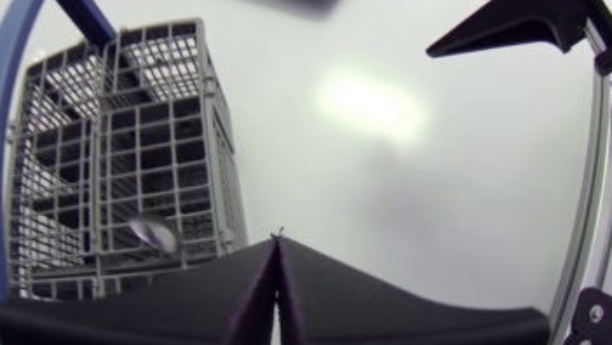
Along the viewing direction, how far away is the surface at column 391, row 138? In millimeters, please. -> The depth is 345 millimeters.
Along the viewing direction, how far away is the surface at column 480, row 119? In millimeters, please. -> The depth is 350 millimeters.
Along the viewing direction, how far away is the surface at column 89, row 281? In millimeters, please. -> The depth is 197 millimeters.
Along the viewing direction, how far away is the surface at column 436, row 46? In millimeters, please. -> The depth is 201 millimeters.
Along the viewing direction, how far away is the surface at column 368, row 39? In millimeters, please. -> The depth is 384 millimeters.
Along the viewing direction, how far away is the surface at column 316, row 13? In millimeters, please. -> The depth is 397 millimeters.
